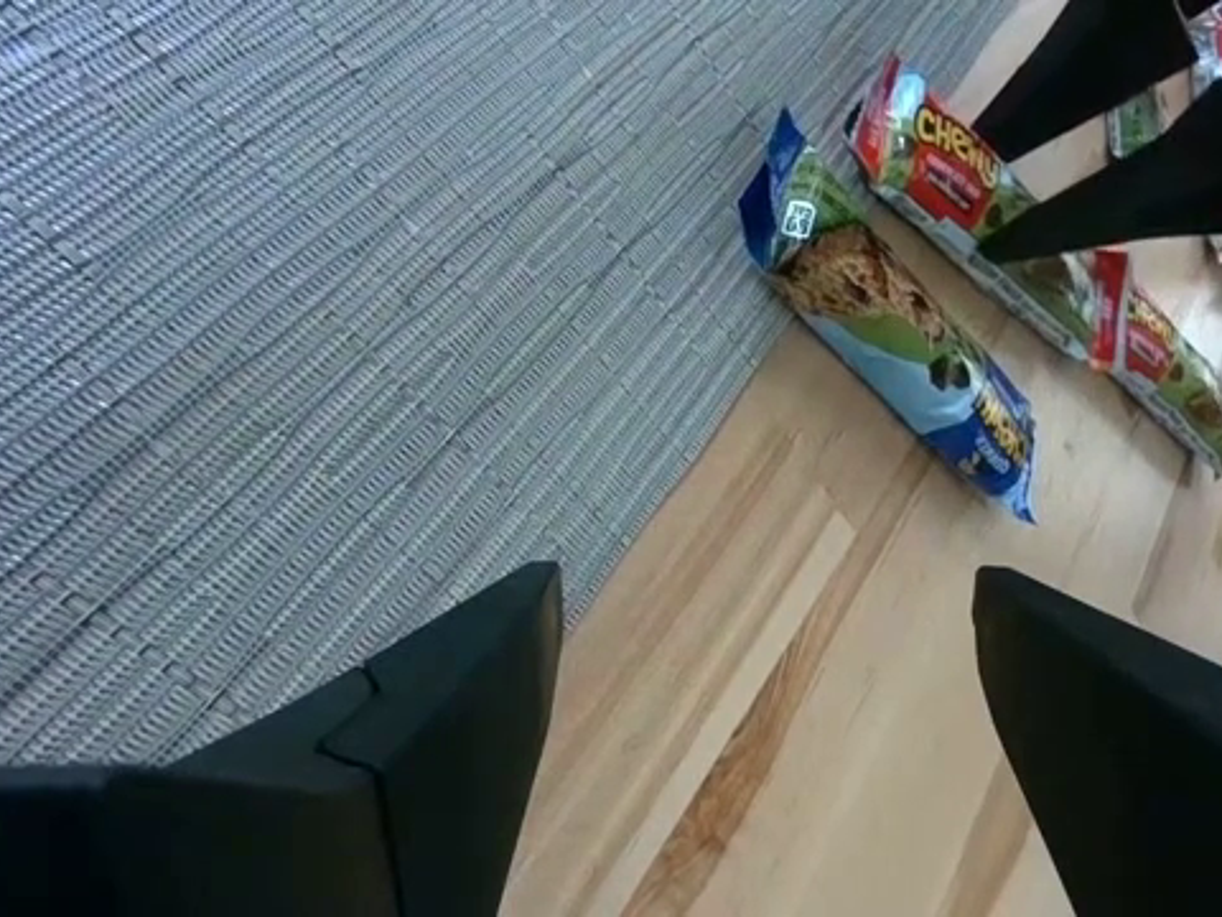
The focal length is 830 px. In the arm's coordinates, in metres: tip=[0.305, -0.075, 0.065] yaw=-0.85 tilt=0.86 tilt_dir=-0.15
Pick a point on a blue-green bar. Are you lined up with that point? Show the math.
Blue-green bar: at (905, 322)
Spot straight below the gripper: (536, 606)
Gap right in the image: about 0.083 m
Gap up in the image: about 0.069 m
Image right, in the arm's axes = (cos(yaw), sin(yaw)) = (cos(-0.85), sin(-0.85)) = (0.660, -0.751)
Image up, in the arm's axes = (-sin(yaw), cos(yaw)) = (0.751, 0.660)
Move = gap right * image right + gap up * image up = 0.083 * (0.660, -0.751) + 0.069 * (0.751, 0.660) = (0.107, -0.017) m
New position = tip + move = (0.305, -0.075) + (0.107, -0.017) = (0.412, -0.092) m
Distance to move = sqrt(0.107^2 + (-0.017)^2) = 0.108 m
Lined up (within 0.02 m)? 0.108 >= 0.02, so no
